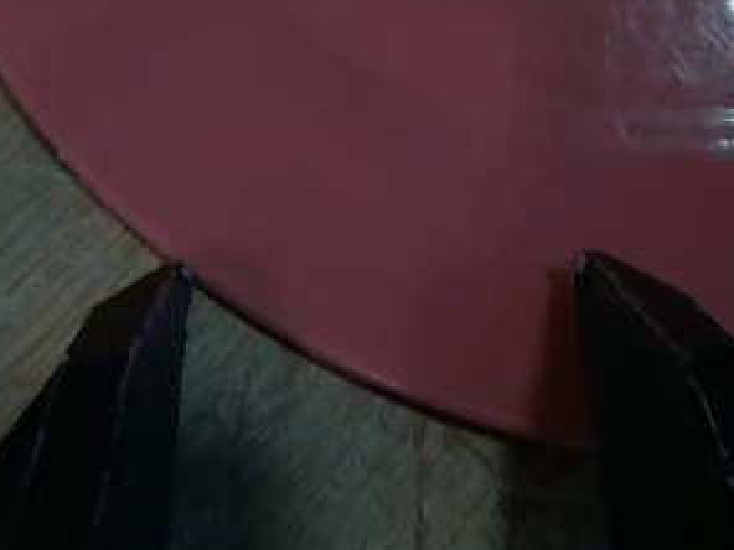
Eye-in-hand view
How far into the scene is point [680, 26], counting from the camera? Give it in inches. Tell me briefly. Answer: 4.8 inches or so.
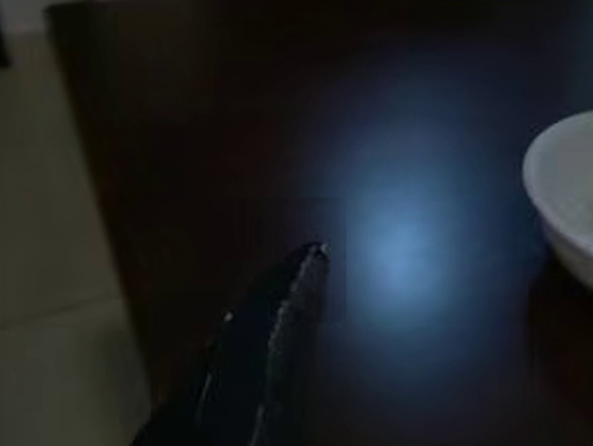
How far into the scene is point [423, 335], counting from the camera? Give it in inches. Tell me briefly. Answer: 14.2 inches or so.
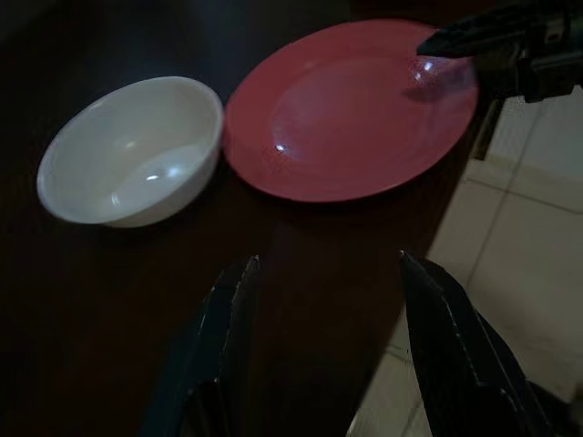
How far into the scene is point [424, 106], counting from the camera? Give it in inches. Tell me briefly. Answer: 10.7 inches or so.
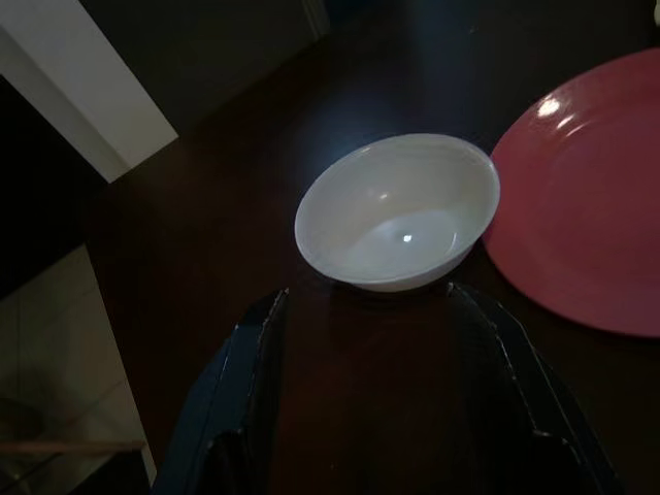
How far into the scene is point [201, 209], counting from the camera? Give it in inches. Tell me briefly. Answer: 18.3 inches or so.
